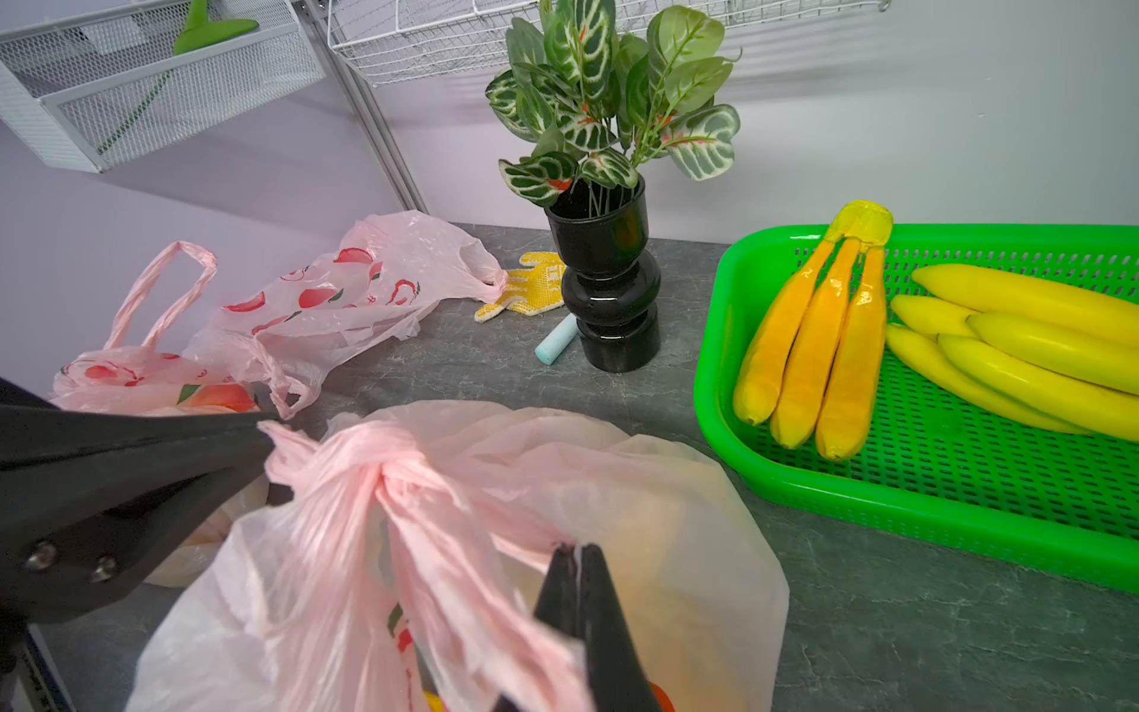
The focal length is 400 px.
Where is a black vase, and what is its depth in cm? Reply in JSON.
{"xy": [611, 283], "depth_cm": 37.9}
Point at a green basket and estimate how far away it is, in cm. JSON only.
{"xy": [958, 478], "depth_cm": 30.3}
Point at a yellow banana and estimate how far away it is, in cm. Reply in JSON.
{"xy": [911, 347], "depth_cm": 35.8}
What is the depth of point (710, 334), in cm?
32.9
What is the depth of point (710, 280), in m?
0.522
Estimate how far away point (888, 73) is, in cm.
39.9
